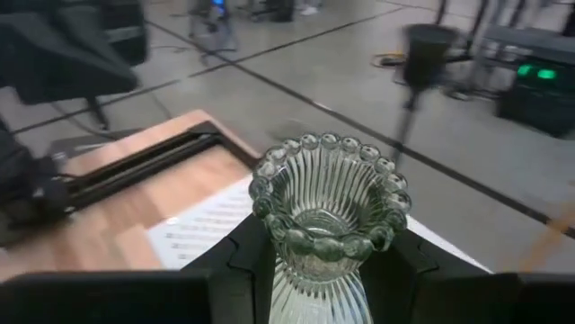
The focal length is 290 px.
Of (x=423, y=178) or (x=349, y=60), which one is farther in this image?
(x=349, y=60)

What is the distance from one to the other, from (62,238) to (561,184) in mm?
2382

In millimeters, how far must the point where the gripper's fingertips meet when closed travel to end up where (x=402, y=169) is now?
1895

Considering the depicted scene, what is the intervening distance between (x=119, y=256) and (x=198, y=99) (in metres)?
2.322

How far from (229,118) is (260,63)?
3.704 ft

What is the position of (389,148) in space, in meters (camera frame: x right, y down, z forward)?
(0.703, -0.098, 2.040)

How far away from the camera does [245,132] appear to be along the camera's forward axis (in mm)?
2196

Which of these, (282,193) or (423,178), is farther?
(423,178)

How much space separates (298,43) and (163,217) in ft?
11.594

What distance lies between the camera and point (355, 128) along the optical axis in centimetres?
223.5

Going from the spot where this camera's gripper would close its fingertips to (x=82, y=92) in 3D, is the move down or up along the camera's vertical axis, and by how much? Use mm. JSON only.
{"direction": "up", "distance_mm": 67}

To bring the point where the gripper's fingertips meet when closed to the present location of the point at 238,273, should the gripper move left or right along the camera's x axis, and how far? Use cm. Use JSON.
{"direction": "left", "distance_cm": 2.0}

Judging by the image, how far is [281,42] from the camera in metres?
3.655

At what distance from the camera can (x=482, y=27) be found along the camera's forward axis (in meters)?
2.566

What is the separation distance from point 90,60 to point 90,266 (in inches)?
15.18

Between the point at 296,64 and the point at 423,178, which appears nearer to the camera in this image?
the point at 423,178

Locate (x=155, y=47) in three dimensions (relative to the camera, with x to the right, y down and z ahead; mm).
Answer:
(-1640, -1419, 3604)

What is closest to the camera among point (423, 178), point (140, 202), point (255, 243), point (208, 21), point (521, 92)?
point (255, 243)

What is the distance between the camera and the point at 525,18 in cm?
244.1

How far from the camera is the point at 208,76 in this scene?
116.41 inches

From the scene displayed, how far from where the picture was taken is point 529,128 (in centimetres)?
220.5

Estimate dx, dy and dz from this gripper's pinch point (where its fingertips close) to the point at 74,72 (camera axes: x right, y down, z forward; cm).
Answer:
(-15.4, -7.8, 8.5)

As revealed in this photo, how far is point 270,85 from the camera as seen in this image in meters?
2.797

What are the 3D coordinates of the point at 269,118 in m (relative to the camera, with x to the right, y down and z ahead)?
(-0.147, -0.349, 2.342)

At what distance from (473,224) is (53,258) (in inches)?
68.10

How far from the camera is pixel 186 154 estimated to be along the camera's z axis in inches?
25.27

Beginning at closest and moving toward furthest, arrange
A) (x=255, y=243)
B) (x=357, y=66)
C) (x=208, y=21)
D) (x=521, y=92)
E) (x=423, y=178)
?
1. (x=255, y=243)
2. (x=423, y=178)
3. (x=521, y=92)
4. (x=357, y=66)
5. (x=208, y=21)
